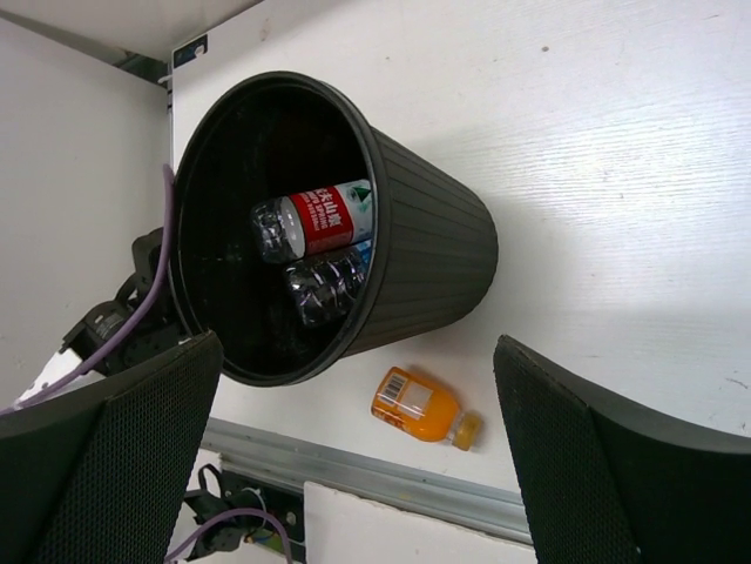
the short orange bottle estimated length: 12 cm
the short orange bottle z-depth: 51 cm
width of the short orange bottle: 6 cm
